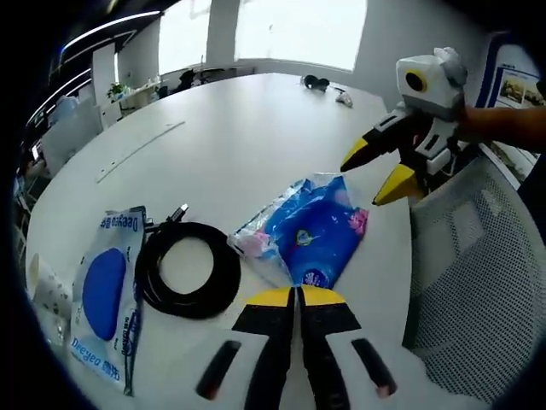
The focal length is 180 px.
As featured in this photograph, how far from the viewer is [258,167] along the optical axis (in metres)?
0.27

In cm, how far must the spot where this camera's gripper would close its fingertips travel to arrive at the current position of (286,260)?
2.2

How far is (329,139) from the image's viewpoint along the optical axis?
0.37 metres

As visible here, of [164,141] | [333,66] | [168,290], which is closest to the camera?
[168,290]

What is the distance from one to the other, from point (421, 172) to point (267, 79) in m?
1.29

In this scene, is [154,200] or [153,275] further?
[154,200]

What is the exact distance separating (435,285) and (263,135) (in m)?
0.39

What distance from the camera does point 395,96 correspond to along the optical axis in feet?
5.01

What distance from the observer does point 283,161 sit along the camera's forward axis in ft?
0.96

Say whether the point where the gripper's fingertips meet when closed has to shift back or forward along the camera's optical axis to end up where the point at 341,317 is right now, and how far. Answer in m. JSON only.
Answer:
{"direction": "back", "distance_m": 0.052}

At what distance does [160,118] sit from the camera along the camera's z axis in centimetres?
43.7

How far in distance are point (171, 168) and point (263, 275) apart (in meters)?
0.24

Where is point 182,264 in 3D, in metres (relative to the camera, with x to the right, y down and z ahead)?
(-0.107, 0.055, 0.154)

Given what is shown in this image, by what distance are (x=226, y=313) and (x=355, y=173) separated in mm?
276

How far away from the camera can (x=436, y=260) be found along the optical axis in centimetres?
16.8

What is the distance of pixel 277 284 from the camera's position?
14.4cm

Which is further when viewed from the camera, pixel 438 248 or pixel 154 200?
pixel 154 200

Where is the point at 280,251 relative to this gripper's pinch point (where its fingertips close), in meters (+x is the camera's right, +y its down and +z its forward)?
(-0.005, -0.016, 0.022)

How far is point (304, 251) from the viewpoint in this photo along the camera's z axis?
154 millimetres

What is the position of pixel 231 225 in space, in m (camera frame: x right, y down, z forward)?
(-0.064, 0.017, 0.195)

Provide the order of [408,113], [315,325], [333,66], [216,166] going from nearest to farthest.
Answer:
[315,325] < [408,113] < [216,166] < [333,66]

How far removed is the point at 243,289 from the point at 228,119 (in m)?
0.42

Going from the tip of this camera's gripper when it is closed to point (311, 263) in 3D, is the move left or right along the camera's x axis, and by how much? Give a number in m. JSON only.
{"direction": "right", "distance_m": 0.022}

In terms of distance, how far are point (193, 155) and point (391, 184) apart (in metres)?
0.31

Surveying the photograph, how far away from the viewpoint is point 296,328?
129 millimetres

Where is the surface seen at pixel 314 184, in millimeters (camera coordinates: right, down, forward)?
(30, -31, 211)

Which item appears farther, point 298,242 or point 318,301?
point 298,242
